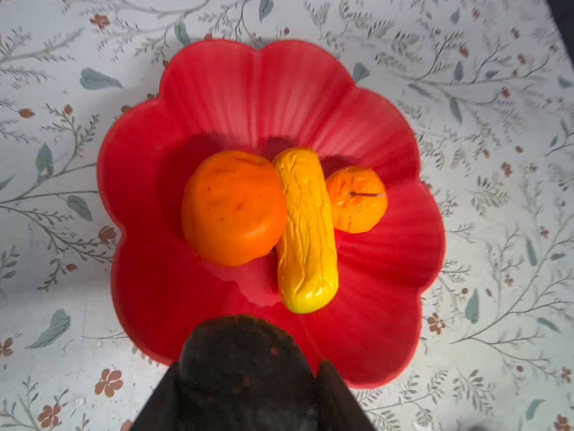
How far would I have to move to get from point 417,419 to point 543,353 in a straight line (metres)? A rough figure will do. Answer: approx 0.17 metres
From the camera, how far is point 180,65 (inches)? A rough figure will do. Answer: Approximately 8 inches.
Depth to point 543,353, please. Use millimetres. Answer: It's 333 millimetres away.
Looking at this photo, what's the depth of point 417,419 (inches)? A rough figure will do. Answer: Close to 10 inches.
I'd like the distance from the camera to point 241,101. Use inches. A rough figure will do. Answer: Looks like 9 inches.
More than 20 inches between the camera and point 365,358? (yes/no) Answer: No.
